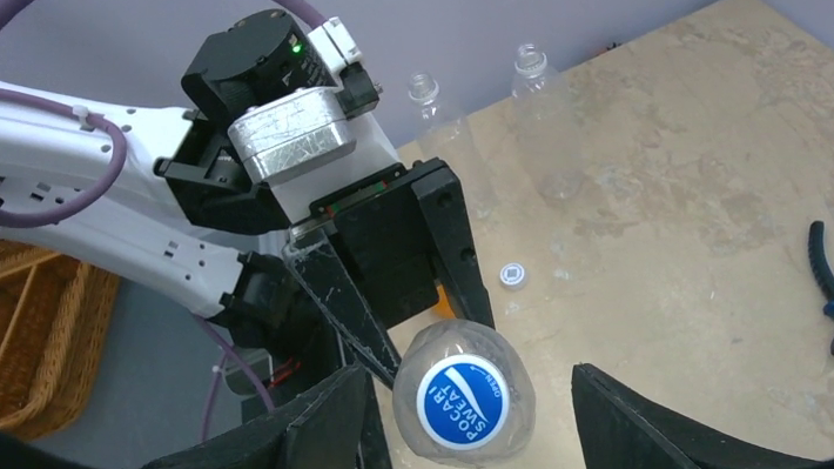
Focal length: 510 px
### How far should the jaws open to grab the blue cap at (462, 399)?
2.9 cm

### Length of the straight line joining the wicker basket at (40, 293) and the blue cap at (462, 399)?
88.4 cm

### Please compare the wicker basket and the blue cap at (462, 399) and say which is nearer to the camera.
the blue cap

### Find the depth of the white cap at (513, 273).
60.6 cm

